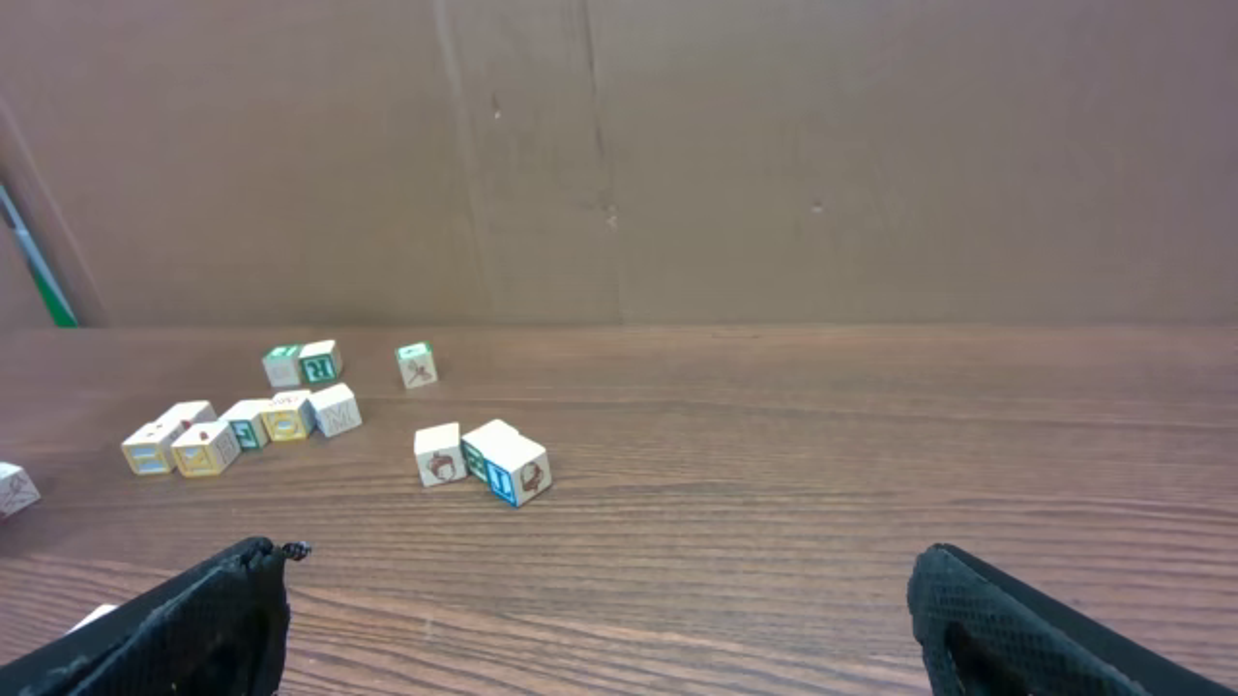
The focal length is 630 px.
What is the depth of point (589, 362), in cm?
58.5
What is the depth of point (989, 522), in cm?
34.7
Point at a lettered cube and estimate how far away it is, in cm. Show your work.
Location: (436, 443)
Edges: (434, 428), (445, 481)
Apparent span = sqrt((445 - 434)^2 + (481 - 428)^2) = 54 px
True span: about 3.8 cm
Depth = focal length * true span / apparent span = 630 * 3.8 / 54 = 44.3 cm
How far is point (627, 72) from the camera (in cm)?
55.3
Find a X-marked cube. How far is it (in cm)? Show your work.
Location: (242, 416)
Edges: (244, 401), (244, 449)
Apparent span = 449 - 401 = 48 px
True span: about 3.9 cm
Depth = focal length * true span / apparent span = 630 * 3.9 / 48 = 51.2 cm
